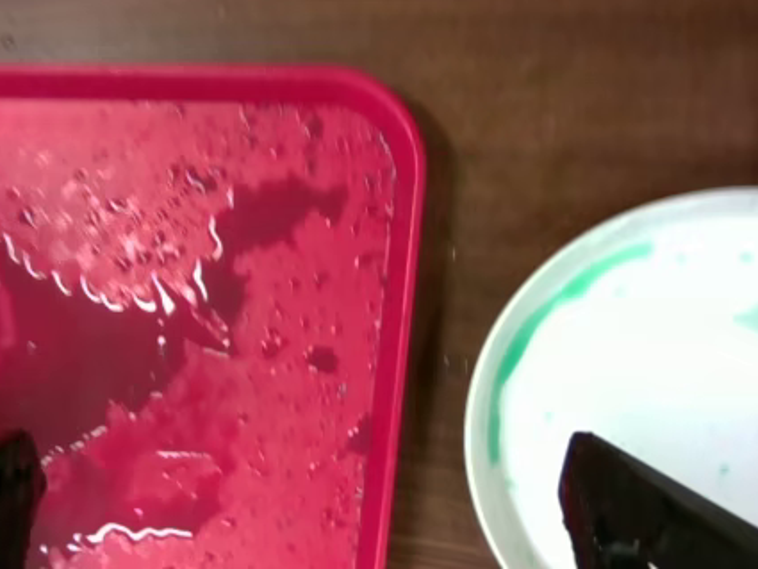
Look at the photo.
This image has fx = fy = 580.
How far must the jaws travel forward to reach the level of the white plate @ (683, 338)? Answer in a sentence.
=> Along where the gripper points, the separation between its tips and the white plate is 11.7 cm.
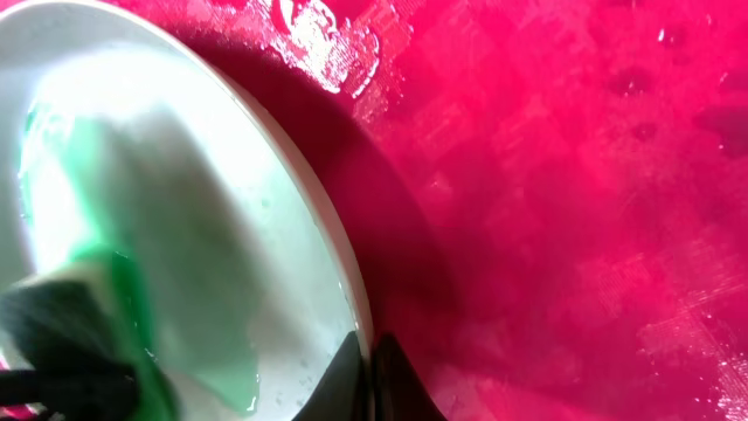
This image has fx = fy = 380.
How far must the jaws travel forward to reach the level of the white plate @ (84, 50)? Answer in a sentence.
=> Along where the gripper points, the separation between its tips and the white plate is 5.7 cm.
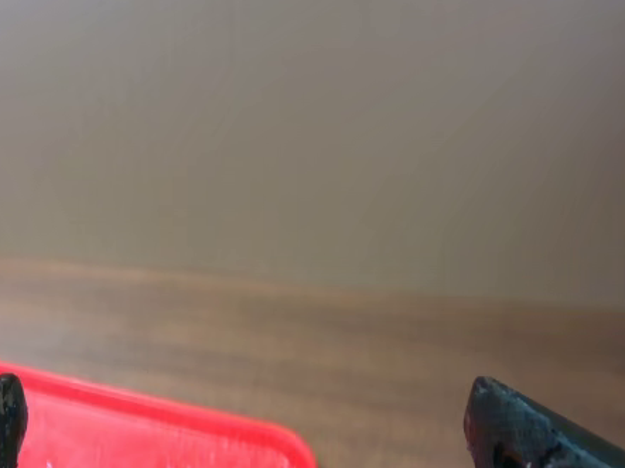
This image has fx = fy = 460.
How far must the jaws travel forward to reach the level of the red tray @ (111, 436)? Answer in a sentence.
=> Along where the gripper points, the separation between its tips and the red tray is 20.8 cm.
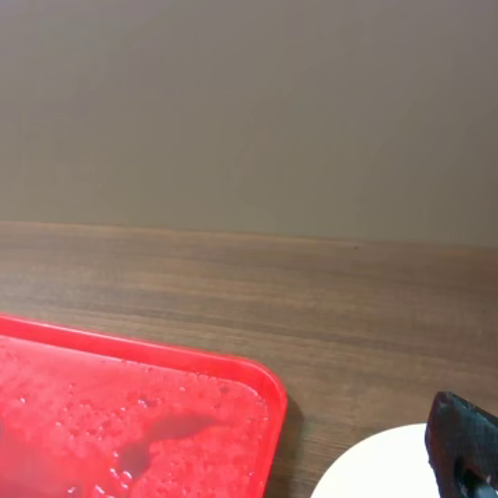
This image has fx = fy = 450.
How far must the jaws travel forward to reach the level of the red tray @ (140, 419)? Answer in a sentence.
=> Along where the gripper points, the separation between its tips and the red tray is 18.0 cm.
